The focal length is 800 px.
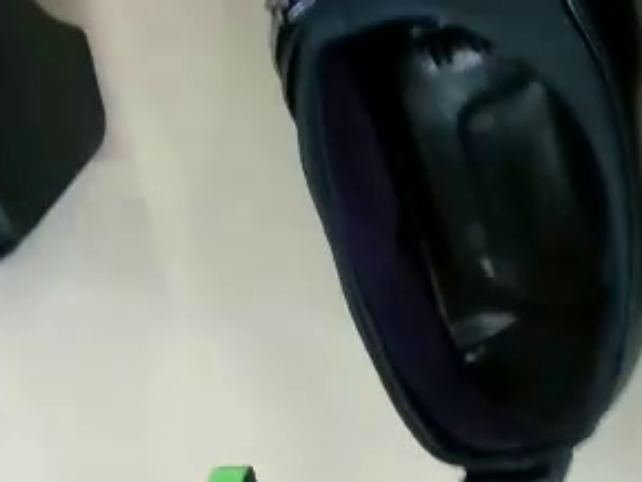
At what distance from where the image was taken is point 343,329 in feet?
0.940

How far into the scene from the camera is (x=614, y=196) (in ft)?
0.457

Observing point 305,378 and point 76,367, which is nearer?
point 305,378

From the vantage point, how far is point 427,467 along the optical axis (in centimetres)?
30.1

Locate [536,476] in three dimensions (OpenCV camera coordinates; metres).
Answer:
(0.047, 0.052, 0.168)

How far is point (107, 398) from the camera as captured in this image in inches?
13.65

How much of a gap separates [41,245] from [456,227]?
21.1 centimetres

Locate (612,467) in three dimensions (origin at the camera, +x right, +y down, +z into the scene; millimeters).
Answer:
(104, 84, 273)

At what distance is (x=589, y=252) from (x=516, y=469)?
5.1cm

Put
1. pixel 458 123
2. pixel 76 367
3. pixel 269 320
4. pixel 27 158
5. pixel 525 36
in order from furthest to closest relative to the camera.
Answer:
pixel 76 367 → pixel 269 320 → pixel 27 158 → pixel 458 123 → pixel 525 36

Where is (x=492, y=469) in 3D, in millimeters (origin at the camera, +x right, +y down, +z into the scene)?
(37, 51, 170)

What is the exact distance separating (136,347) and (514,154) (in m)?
0.216

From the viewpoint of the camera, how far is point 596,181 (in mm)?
149

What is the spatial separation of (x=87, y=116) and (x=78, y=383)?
0.133 m

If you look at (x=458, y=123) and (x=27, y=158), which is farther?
(x=27, y=158)

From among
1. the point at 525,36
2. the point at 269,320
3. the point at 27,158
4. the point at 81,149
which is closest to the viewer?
the point at 525,36

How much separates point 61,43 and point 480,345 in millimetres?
176

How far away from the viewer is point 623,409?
0.261 meters

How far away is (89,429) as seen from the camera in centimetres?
36.1

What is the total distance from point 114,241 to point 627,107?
21.5cm

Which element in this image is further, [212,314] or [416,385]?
[212,314]

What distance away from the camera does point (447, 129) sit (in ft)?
0.519

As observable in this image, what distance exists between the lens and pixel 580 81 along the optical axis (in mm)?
133
